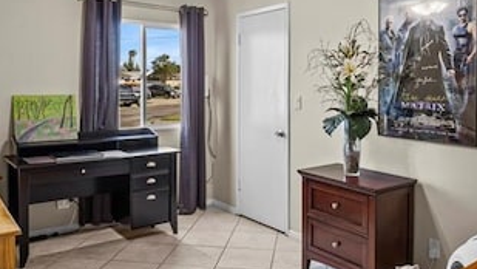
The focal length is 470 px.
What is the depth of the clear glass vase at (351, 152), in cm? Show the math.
Edges: (347, 122), (348, 176)
Physical span ≈ 36.4 cm
Span in the image = √((348 − 347)² + (176 − 122)²) = 54 px
Distance from the camera = focal length × physical span ÷ span in the image = 470 × 36.4 ÷ 54 = 316.8 cm
